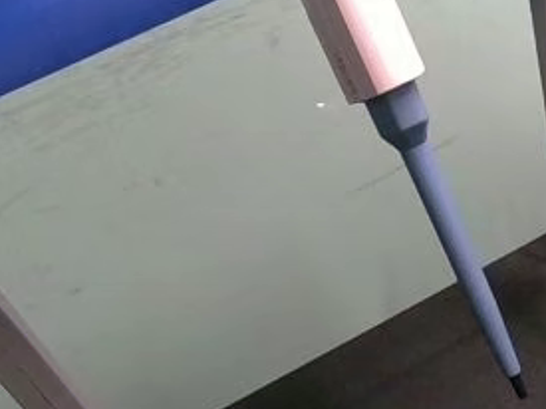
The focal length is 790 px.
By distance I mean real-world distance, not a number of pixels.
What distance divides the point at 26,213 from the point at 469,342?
0.389 metres

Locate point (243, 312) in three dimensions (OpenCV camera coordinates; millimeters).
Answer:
(-25, 96, 702)

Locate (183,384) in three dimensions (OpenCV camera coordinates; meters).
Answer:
(-0.078, 0.160, 0.706)

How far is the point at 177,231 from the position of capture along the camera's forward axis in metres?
0.665

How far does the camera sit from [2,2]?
0.234 m

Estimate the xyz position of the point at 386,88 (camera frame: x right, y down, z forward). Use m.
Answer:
(0.032, -0.033, 0.218)

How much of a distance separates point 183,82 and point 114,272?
0.548 feet

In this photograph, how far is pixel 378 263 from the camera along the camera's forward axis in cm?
72.8

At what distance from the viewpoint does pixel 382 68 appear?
8.51 inches

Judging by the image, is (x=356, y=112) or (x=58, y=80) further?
(x=356, y=112)

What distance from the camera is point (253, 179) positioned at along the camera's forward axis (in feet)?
2.202

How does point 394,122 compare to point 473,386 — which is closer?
point 394,122

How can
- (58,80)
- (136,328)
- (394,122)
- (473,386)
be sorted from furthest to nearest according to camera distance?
1. (136,328)
2. (58,80)
3. (473,386)
4. (394,122)

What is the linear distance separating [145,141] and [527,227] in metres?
0.388

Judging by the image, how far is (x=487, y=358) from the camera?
14.04 inches

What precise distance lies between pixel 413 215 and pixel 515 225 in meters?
0.119

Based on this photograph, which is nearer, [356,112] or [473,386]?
[473,386]

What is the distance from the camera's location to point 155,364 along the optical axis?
693 mm

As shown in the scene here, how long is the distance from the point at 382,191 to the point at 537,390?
39.9 cm

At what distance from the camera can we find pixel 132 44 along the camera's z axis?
24.49 inches

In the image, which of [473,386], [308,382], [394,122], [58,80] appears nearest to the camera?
[394,122]

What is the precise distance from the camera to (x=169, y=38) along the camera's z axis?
63.0 cm

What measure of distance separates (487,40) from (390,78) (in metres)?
0.534
